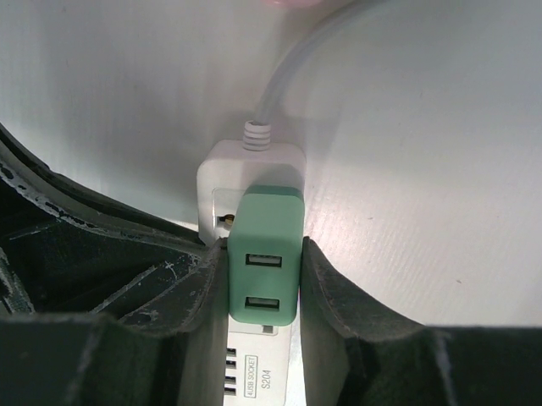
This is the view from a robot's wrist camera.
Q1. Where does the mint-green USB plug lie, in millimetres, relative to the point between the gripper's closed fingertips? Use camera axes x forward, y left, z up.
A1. -22, -1, 8

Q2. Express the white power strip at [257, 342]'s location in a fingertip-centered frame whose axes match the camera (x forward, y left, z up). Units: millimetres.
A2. 25, 4, -50

